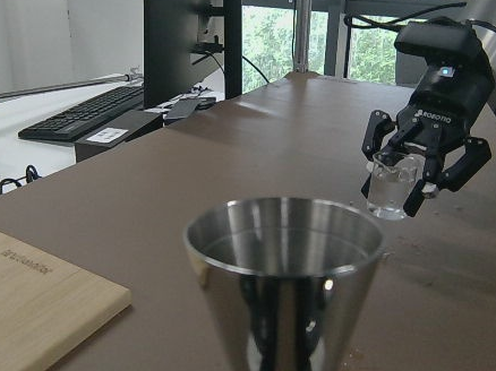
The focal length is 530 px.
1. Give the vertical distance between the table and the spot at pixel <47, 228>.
Its height is 0 mm.
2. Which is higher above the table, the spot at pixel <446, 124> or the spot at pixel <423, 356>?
The spot at pixel <446, 124> is higher.
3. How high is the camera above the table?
The camera is at 322 mm.
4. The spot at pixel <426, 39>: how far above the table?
It's 239 mm up.
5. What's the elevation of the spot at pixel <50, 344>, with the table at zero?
It's 17 mm up.
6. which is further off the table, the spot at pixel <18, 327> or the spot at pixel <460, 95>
It's the spot at pixel <460, 95>.
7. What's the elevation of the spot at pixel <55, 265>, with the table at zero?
It's 17 mm up.
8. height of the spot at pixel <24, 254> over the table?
It's 18 mm up.
